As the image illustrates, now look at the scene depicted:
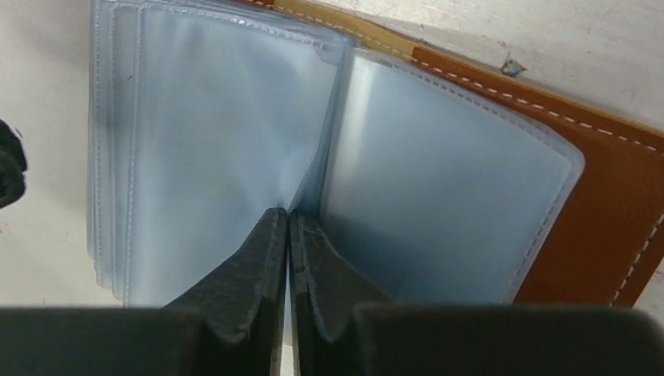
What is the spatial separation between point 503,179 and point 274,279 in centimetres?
6.1

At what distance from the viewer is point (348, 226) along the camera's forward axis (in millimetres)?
147

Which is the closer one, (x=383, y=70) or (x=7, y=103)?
(x=383, y=70)

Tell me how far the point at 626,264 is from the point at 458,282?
38 millimetres

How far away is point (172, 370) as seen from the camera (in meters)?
0.03

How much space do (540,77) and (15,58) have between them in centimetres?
18.2

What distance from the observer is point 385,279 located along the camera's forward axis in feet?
0.48

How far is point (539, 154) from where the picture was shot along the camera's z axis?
0.12 meters

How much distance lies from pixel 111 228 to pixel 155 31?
75 mm

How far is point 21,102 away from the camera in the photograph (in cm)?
19.5

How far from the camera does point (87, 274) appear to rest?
0.21 m

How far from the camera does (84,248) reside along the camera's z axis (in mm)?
209

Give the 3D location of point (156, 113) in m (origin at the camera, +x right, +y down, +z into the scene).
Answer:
(-0.054, -0.023, 0.155)

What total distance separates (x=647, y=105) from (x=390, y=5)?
0.191 ft

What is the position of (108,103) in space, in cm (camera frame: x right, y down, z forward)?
(-7.1, -2.7, 16.0)

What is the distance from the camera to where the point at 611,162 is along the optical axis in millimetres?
114

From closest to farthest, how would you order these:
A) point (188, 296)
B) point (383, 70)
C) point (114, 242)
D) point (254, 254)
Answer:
point (188, 296), point (254, 254), point (383, 70), point (114, 242)

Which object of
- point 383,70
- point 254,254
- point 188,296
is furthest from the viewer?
point 383,70

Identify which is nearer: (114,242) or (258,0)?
(258,0)

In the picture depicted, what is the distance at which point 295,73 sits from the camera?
0.441 ft

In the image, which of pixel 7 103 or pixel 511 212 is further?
pixel 7 103

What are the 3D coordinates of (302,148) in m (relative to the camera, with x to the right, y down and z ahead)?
(-0.008, -0.011, 0.143)

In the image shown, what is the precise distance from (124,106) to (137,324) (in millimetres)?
141
